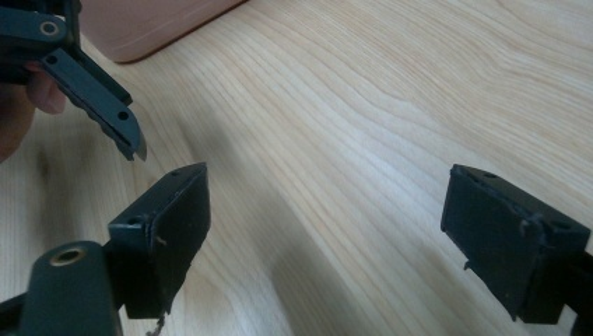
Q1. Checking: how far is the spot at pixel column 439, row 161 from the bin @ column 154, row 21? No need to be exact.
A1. Approx. 21 cm

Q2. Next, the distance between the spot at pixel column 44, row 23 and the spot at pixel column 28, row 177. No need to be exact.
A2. Approx. 13 cm

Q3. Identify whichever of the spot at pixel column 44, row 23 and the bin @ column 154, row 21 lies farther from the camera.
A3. The bin @ column 154, row 21

